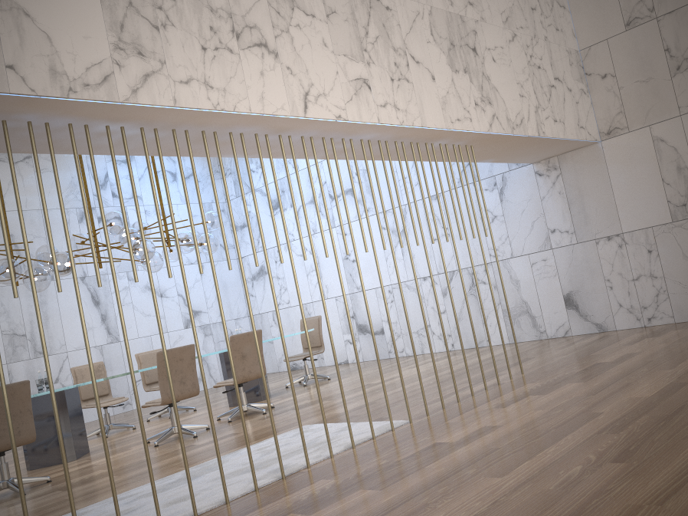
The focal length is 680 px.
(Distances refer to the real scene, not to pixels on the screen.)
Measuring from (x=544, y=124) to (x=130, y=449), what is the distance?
19.5ft

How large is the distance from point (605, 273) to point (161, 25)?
699 cm

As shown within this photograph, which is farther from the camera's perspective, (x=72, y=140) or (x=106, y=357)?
(x=106, y=357)

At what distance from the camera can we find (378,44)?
5920 mm

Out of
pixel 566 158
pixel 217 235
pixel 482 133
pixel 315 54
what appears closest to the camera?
pixel 315 54

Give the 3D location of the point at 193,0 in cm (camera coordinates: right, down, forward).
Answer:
(-100, -171, 451)

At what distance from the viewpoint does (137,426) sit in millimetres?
9422

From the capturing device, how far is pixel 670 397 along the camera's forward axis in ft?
15.4

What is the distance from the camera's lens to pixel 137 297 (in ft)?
41.4

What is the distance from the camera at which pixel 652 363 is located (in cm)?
615

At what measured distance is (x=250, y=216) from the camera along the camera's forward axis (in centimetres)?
1406

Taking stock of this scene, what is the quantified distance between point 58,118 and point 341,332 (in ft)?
29.7

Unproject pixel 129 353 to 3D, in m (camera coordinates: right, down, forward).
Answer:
(-1.27, 0.56, 3.97)

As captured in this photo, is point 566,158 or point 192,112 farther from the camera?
point 566,158

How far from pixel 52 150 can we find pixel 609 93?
739 centimetres

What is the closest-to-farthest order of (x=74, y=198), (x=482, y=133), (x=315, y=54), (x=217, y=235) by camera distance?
(x=315, y=54) → (x=482, y=133) → (x=74, y=198) → (x=217, y=235)

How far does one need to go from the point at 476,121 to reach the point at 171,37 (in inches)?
138

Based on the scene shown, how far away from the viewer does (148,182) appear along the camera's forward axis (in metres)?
13.3

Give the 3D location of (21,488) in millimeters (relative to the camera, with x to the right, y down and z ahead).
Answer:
(-1638, 1166, 3399)

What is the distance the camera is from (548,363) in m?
7.43

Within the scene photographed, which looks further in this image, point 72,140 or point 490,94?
point 490,94

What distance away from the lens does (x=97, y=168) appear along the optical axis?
12.6 metres

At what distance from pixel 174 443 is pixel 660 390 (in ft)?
15.6
